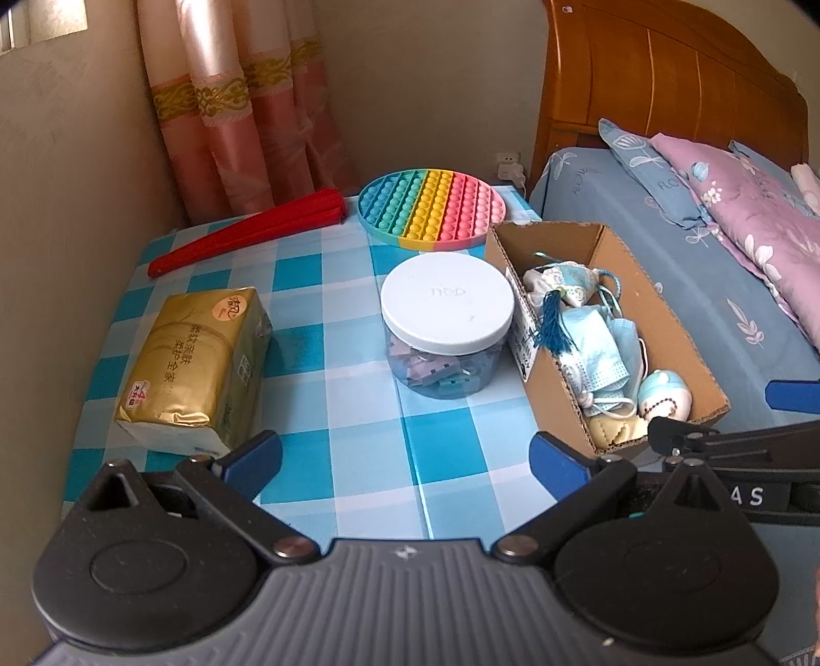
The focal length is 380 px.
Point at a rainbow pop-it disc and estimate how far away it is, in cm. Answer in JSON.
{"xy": [416, 209], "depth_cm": 46.8}
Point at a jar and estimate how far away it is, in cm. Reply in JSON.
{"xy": [448, 306], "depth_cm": 26.9}
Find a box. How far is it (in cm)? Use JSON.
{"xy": [192, 387], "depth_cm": 23.8}
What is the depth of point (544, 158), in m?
1.015
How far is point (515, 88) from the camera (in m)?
0.977
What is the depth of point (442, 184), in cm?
51.4
